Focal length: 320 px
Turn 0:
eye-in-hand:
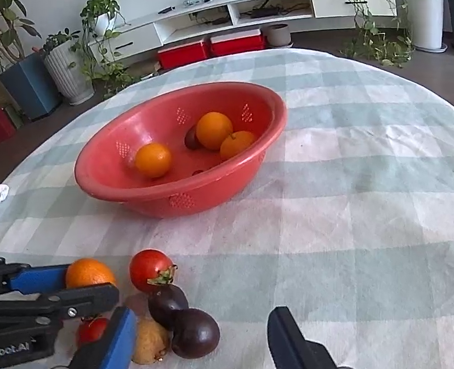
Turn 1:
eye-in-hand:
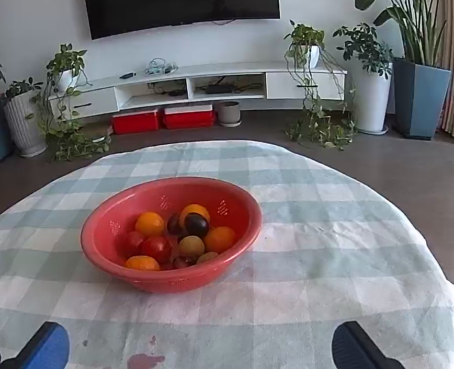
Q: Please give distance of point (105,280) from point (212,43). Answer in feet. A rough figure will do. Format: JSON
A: {"answer_ft": 7}
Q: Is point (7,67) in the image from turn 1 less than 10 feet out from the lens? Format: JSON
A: {"answer": true}
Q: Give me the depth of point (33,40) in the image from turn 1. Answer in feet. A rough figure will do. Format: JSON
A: {"answer_ft": 7}
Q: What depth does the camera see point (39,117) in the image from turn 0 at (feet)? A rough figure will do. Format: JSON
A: {"answer_ft": 8}
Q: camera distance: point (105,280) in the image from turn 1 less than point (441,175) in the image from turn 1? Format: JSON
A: {"answer": true}
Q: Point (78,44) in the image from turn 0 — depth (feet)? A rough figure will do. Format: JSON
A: {"answer_ft": 7}
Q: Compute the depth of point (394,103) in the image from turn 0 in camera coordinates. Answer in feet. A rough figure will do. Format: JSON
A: {"answer_ft": 1}
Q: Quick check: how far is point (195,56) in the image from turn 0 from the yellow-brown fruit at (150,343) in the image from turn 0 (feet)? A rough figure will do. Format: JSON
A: {"answer_ft": 7}
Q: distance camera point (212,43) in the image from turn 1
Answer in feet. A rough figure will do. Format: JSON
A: {"answer_ft": 7}
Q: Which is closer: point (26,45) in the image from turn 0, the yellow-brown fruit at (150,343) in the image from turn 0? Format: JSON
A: {"answer": "yellow-brown fruit at (150,343) in the image from turn 0"}
